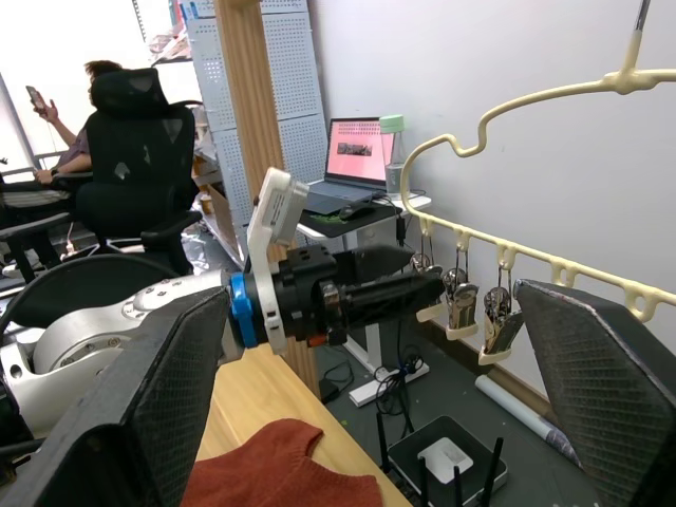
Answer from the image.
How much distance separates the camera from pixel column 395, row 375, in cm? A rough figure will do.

132

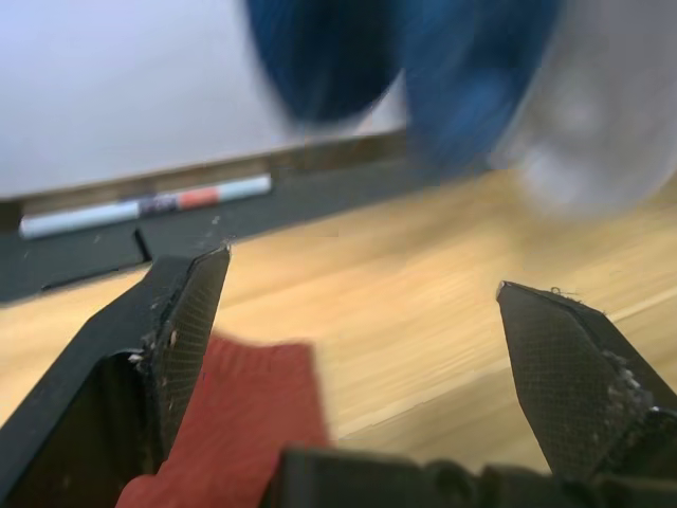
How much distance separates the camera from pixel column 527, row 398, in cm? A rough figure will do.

9

